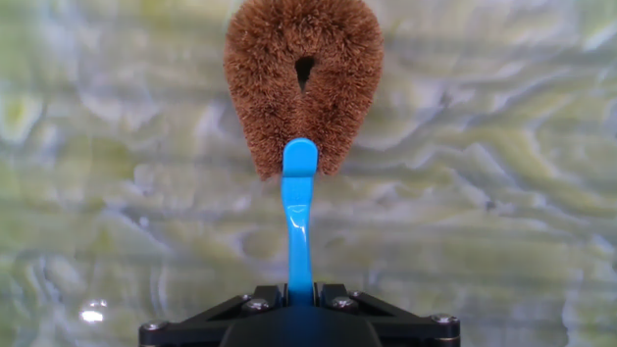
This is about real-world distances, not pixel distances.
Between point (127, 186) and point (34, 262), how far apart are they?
98 millimetres

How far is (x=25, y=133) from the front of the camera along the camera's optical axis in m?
0.272

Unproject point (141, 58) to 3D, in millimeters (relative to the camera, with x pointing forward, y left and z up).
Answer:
(250, 94, 65)

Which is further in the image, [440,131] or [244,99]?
[440,131]

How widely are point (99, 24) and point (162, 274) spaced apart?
0.571ft

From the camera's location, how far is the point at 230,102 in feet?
0.859

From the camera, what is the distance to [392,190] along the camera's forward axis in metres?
0.288

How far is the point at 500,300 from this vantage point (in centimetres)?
33.1

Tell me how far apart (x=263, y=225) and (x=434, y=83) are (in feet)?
0.469

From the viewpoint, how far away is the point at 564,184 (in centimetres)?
28.5

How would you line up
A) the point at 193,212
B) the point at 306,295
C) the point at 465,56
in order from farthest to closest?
the point at 193,212 → the point at 465,56 → the point at 306,295

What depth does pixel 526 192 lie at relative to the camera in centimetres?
28.8

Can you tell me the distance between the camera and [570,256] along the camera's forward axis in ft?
1.022

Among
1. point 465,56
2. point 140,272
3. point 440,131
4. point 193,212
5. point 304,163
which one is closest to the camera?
point 304,163

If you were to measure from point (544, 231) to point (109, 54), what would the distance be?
0.973 feet

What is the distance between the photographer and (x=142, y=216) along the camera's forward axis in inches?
11.76

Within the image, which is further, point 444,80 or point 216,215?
point 216,215

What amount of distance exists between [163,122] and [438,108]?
0.165 metres

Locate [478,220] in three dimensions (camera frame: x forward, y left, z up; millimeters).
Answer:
(298, -114, -31)

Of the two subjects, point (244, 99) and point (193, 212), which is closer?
point (244, 99)

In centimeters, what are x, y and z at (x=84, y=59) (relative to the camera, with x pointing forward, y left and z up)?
(25.1, 12.6, 6.4)

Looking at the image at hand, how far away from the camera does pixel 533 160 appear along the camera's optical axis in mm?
277

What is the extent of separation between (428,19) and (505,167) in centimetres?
10.7
